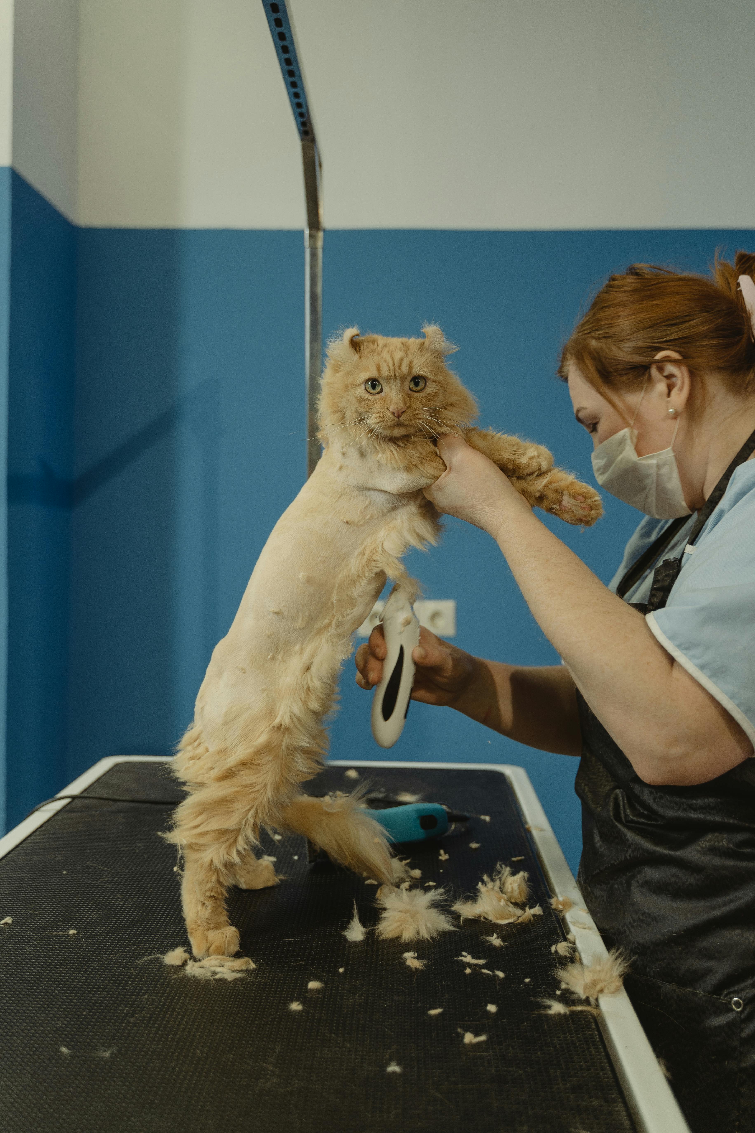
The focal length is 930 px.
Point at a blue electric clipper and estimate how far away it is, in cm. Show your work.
Position in the image: (416, 820)
Endpoints: (370, 817), (468, 820)
Span in pixels = √((468 - 370)² + (820 - 817)²) = 98 px
Physical span ≈ 11.3 cm
Depth = focal length × physical span / span in pixels = 930 × 11.3 / 98 = 107.2 cm
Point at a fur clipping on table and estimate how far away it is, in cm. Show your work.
Position in the image: (500, 898)
Endpoints: (454, 908), (529, 892)
Span in pixels = √((529 - 454)² + (908 - 892)²) = 77 px
Physical span ≈ 7.6 cm
Depth = focal length × physical span / span in pixels = 930 × 7.6 / 77 = 91.8 cm
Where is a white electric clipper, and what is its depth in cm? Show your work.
Position in the image: (395, 668)
Endpoints: (387, 747), (398, 587)
Span in pixels = √((398 - 387)² + (747 - 587)²) = 160 px
Physical span ≈ 15.5 cm
Depth = focal length × physical span / span in pixels = 930 × 15.5 / 160 = 90.1 cm
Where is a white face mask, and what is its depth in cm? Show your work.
Position in the image: (641, 474)
Endpoints: (608, 439), (680, 514)
Span in pixels = √((680 - 608)² + (514 - 439)²) = 104 px
Physical span ≈ 10.7 cm
Depth = focal length × physical span / span in pixels = 930 × 10.7 / 104 = 95.7 cm
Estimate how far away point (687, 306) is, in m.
0.89
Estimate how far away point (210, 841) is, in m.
0.83
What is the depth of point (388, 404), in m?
0.84
